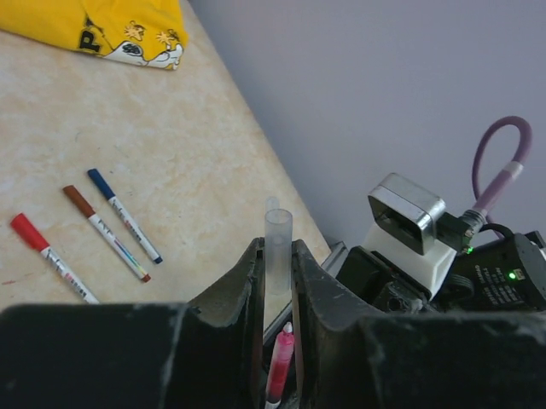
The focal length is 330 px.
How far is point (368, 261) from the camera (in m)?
0.225
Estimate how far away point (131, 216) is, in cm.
42.6
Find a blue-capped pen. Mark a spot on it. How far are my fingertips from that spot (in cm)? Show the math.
Where the fingertips would meet: pixel (279, 247), depth ~ 14.9 cm
Blue-capped pen: pixel (94, 174), depth ~ 40.1 cm
Forward = object depth - fingertip depth = 40.1 - 14.9 = 25.2 cm
Right of the fingertips ~ -22.3 cm
Down from the fingertips ~ -5.6 cm
Distance = sqrt(forward**2 + right**2 + down**2) = sqrt(25.2**2 + (-22.3)**2 + (-5.6)**2) = 34.1 cm
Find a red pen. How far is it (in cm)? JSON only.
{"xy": [21, 225], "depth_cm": 32.1}
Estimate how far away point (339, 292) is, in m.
0.088
